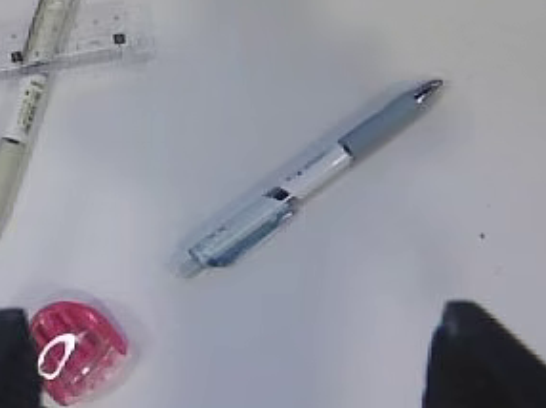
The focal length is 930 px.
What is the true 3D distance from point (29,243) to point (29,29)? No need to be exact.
~4 in
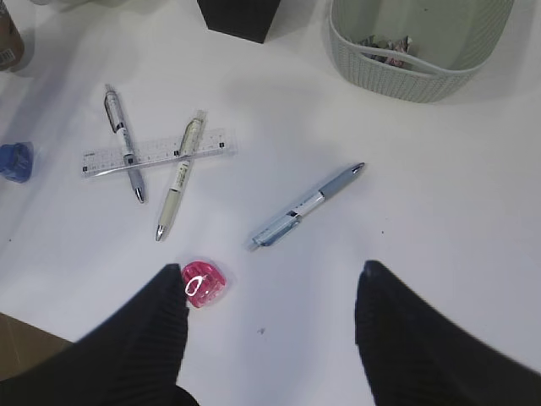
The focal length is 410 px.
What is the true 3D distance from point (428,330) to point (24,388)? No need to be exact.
~3 in
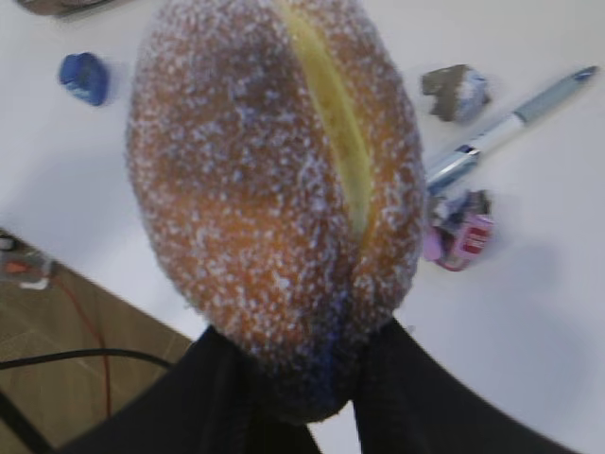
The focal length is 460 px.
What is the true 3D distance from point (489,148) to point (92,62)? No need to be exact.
~13 in
